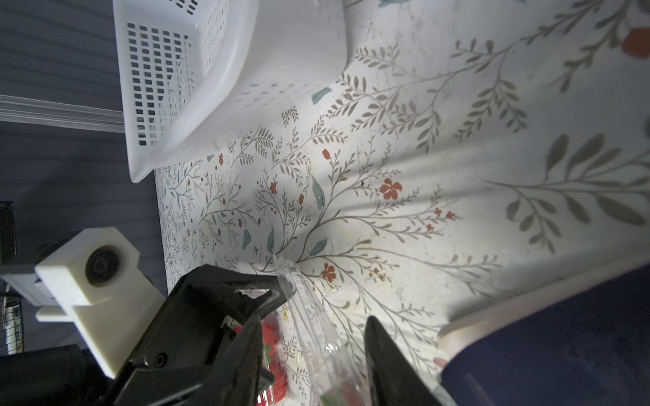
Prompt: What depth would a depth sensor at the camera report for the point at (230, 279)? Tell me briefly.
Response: The estimated depth of the point at (230, 279) from the camera is 173 millimeters.

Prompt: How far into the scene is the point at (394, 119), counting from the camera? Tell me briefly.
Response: The point at (394, 119) has a depth from the camera of 150 millimeters.

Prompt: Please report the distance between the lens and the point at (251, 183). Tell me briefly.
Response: The z-distance from the camera to the point at (251, 183) is 289 millimeters.

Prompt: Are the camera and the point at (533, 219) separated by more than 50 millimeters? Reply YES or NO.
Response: YES.

